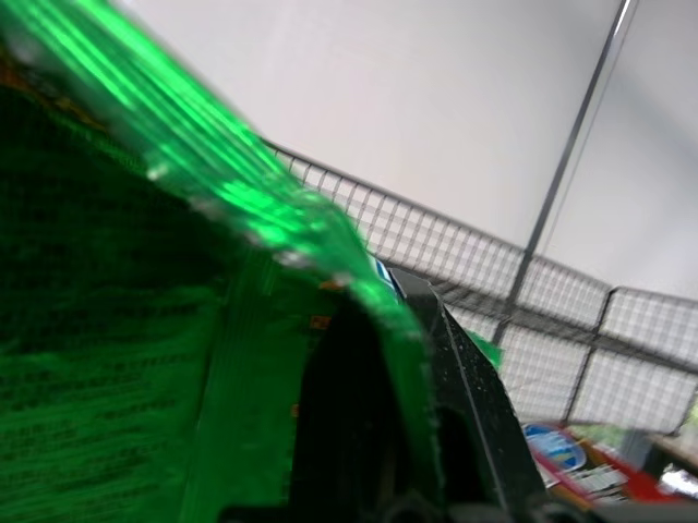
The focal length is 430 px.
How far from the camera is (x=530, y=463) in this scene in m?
0.066

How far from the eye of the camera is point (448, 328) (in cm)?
7.0

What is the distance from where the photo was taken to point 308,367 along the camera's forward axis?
0.248 ft

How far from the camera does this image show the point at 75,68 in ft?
0.270

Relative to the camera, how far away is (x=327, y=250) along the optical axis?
0.077 m

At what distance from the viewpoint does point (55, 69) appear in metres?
0.082

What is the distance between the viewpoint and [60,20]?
0.080 m

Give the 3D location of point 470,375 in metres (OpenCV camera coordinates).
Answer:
(0.019, 0.017, 0.066)

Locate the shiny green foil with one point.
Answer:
(164,328)

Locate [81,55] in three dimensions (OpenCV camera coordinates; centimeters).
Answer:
(-5.1, -4.0, 8.2)

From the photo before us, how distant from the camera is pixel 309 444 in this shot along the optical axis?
0.066m
